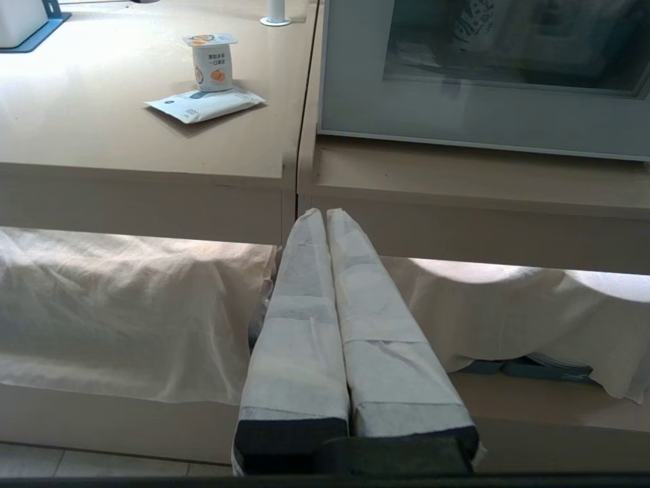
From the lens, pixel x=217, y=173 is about 45 centimetres away.
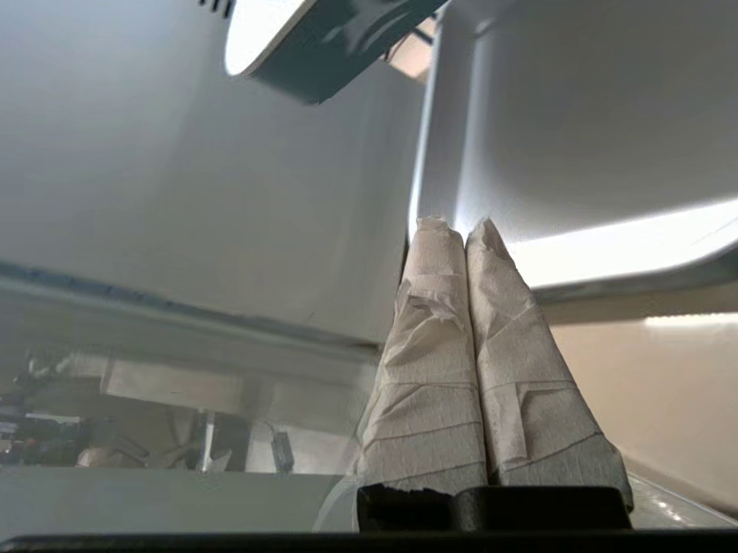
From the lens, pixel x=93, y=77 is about 43 centimetres away.
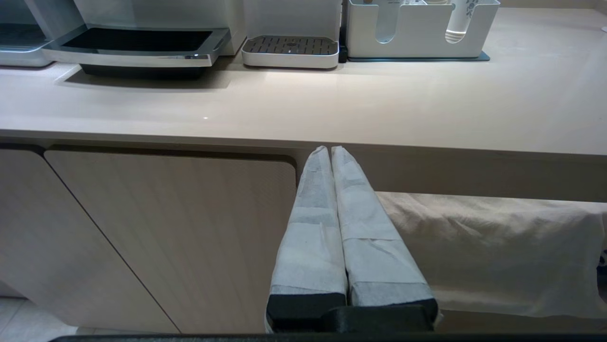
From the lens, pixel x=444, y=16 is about 58 centimetres away.
